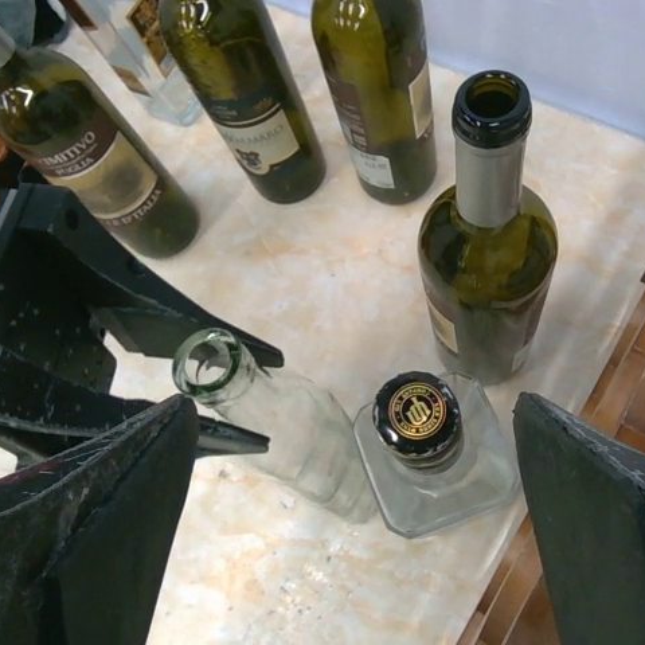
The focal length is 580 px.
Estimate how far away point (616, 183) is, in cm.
50.7
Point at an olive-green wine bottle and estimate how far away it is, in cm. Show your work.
Position in the image: (487, 234)
Endpoints: (429, 210), (556, 244)
Size in the image = √((556 − 429)² + (244 − 210)²) = 131 px
Actual size ≈ 6.6 cm
Depth = focal length × actual size / size in the image = 580 × 6.6 / 131 = 29.2 cm
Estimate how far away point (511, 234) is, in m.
0.274
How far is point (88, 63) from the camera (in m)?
0.665
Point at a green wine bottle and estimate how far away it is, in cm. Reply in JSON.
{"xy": [368, 32], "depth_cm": 35.8}
